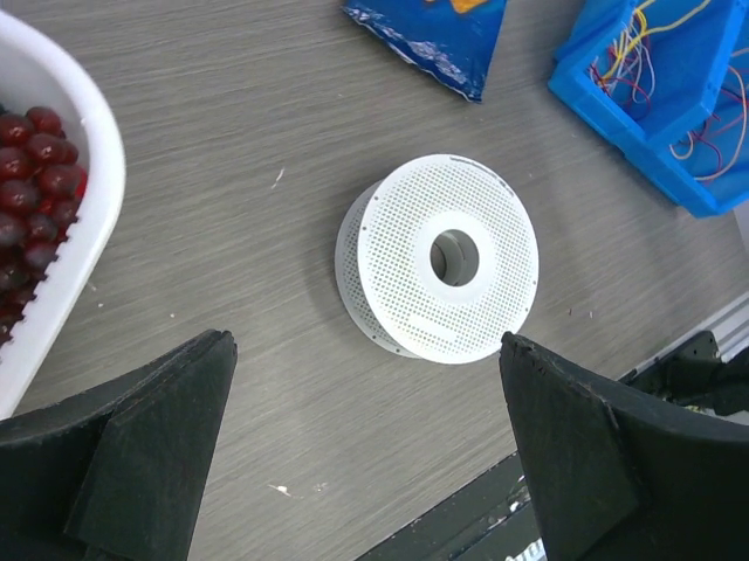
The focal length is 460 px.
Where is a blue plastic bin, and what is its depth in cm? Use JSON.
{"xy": [691, 55], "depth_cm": 58.0}
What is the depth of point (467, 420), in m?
0.505
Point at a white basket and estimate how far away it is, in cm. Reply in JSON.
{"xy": [40, 75], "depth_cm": 26.7}
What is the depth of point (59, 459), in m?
0.065
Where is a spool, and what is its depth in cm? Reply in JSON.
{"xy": [472, 251], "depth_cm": 45.5}
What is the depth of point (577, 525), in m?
0.094
